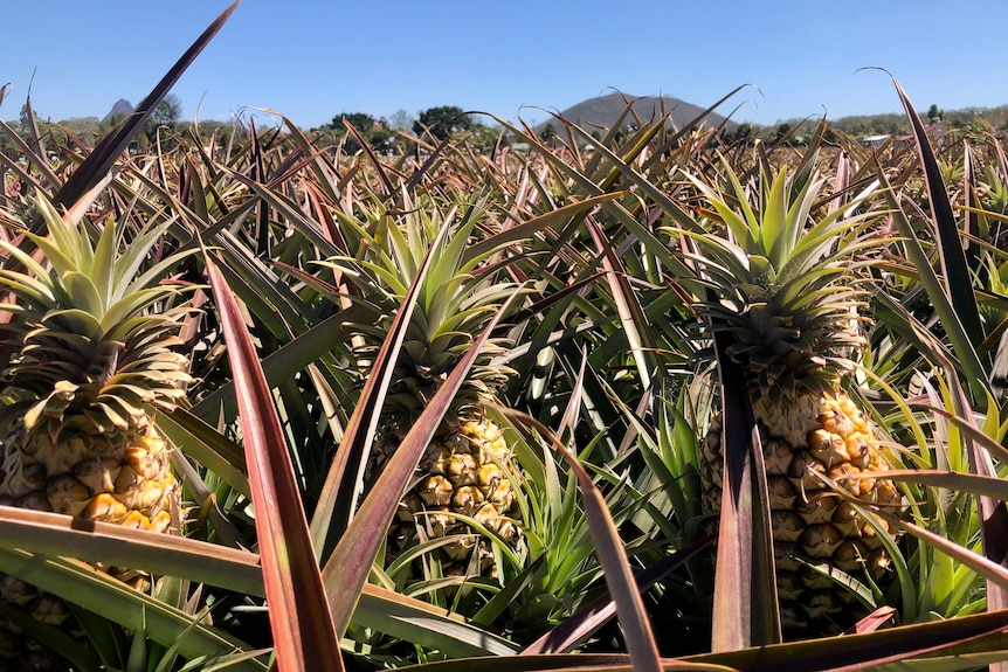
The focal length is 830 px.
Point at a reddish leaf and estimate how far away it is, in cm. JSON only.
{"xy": [388, 491], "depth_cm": 65.9}
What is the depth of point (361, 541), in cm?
64.1
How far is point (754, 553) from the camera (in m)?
0.74
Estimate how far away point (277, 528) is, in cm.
59.2
